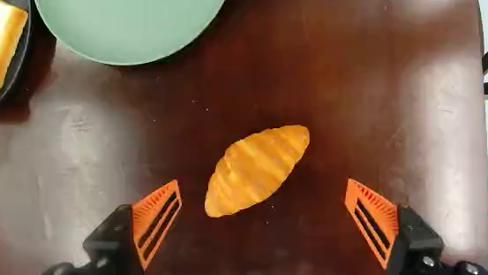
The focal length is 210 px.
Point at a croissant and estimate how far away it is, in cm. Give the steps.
Pixel: (252, 168)
Endpoints: (208, 190), (308, 144)
Apparent size = sqrt((308 - 208)^2 + (190 - 144)^2) = 110 px
True size: about 11.8 cm
Depth = focal length * true size / apparent size = 210 * 11.8 / 110 = 22.5 cm
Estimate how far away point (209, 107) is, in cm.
24.9
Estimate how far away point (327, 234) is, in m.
0.249
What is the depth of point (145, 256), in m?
0.128
